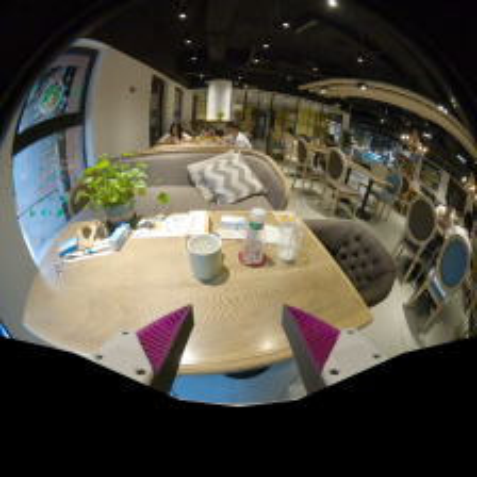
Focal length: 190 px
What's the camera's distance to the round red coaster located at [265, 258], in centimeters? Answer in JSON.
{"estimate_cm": 57.6}
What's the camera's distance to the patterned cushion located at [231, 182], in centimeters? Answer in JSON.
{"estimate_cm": 134.9}
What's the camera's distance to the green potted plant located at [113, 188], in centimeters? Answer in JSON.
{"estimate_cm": 52.6}
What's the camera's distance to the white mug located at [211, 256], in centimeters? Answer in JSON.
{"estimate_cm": 43.7}
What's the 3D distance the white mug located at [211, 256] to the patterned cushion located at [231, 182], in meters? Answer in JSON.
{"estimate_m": 1.022}
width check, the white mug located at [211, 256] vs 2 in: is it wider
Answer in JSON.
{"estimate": true}
